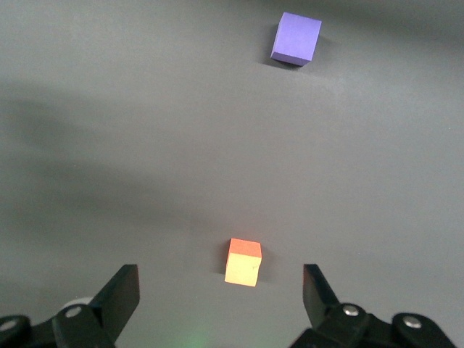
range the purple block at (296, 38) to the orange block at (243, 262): 394 mm
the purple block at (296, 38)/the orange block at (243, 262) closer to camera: the purple block
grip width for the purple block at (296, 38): 65 mm
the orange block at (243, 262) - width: 62 mm
